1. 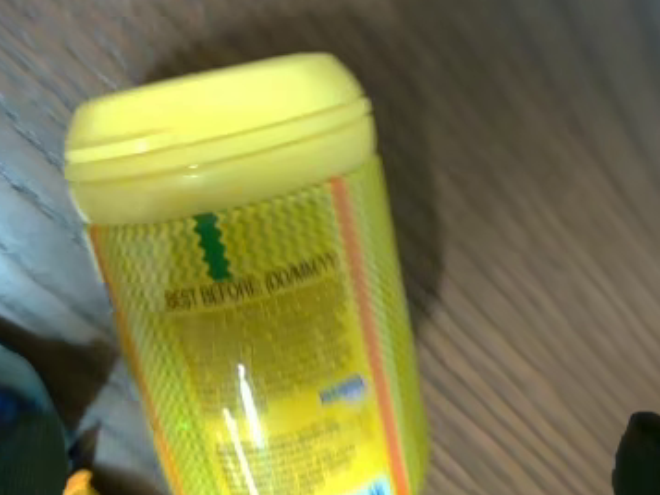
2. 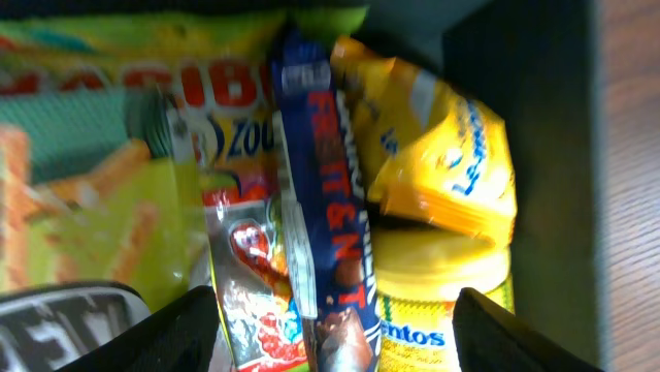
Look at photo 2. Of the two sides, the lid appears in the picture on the right.
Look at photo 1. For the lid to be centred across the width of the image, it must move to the right.
